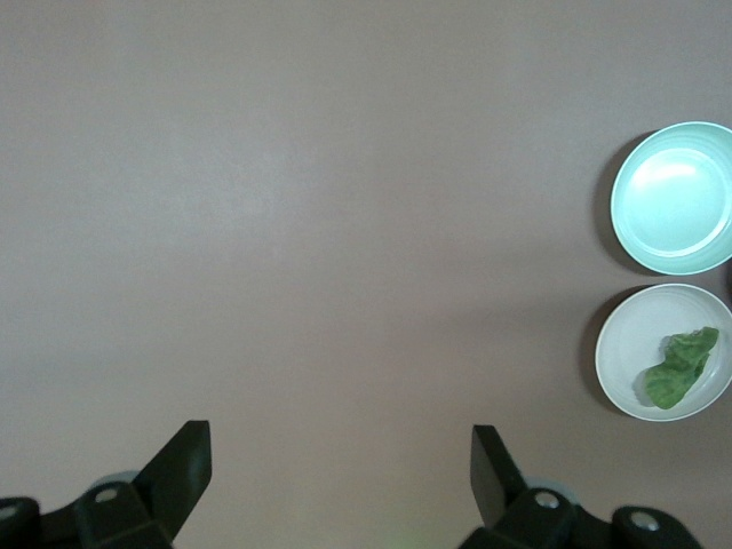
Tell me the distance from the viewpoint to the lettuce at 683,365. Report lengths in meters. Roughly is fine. ~0.60 meters
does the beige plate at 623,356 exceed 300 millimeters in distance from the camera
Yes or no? yes
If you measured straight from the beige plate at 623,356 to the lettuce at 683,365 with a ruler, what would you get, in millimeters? ~71 millimeters
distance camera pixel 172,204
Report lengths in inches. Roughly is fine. ~24 inches
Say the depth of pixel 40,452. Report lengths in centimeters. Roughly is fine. ~67 centimeters
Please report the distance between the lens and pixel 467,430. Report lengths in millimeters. ~654 millimeters
